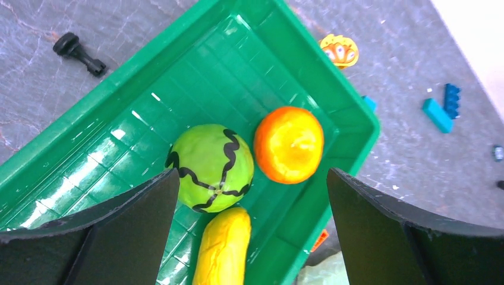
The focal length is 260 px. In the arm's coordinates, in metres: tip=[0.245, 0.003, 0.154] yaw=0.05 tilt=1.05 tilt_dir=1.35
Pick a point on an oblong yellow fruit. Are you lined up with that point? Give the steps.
Oblong yellow fruit: at (226, 234)
Spot straight below the gripper: (219, 174)
Gap right in the image ≈ 0.020 m
Gap up in the image ≈ -0.057 m
Image right, in the arm's axes = (cos(yaw), sin(yaw)) = (cos(0.05), sin(0.05)) = (0.999, 0.050)
Image up, in the arm's axes = (-sin(yaw), cos(yaw)) = (-0.050, 0.999)
Move = gap right × image right + gap up × image up = 0.020 × (0.999, 0.050) + (-0.057) × (-0.050, 0.999) = (0.023, -0.056) m
Target = tip + move = (0.245, 0.003) + (0.023, -0.056) = (0.268, -0.053) m
Length of the move = √(0.023² + (-0.056)²) = 0.061 m
Lined up (within 0.02 m)? 0.061 ≥ 0.02, so no
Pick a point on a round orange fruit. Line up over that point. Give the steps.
Round orange fruit: at (289, 133)
Spot straight below the gripper: (219, 174)
Gap right in the image ≈ 0.081 m
Gap up in the image ≈ 0.041 m
Image right, in the arm's axes = (cos(yaw), sin(yaw)) = (cos(0.05), sin(0.05)) = (0.999, 0.050)
Image up, in the arm's axes = (-sin(yaw), cos(yaw)) = (-0.050, 0.999)
Move = gap right × image right + gap up × image up = 0.081 × (0.999, 0.050) + 0.041 × (-0.050, 0.999) = (0.079, 0.045) m
Target = tip + move = (0.245, 0.003) + (0.079, 0.045) = (0.324, 0.048) m
Length of the move = √(0.079² + 0.045²) = 0.091 m
Lined up to begin with (within 0.02 m)? 0.091 ≥ 0.02, so no
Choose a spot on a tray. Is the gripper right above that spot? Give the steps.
Tray: at (235, 63)
Spot straight below the gripper: (219, 174)
Gap right in the image ≈ 0.043 m
Gap up in the image ≈ 0.130 m
Image right, in the arm's axes = (cos(yaw), sin(yaw)) = (cos(0.05), sin(0.05)) = (0.999, 0.050)
Image up, in the arm's axes = (-sin(yaw), cos(yaw)) = (-0.050, 0.999)
Move = gap right × image right + gap up × image up = 0.043 × (0.999, 0.050) + 0.130 × (-0.050, 0.999) = (0.036, 0.132) m
Target = tip + move = (0.245, 0.003) + (0.036, 0.132) = (0.281, 0.135) m
Length of the move = √(0.036² + 0.132²) = 0.137 m
Lined up (within 0.02 m)? 0.137 ≥ 0.02, so no
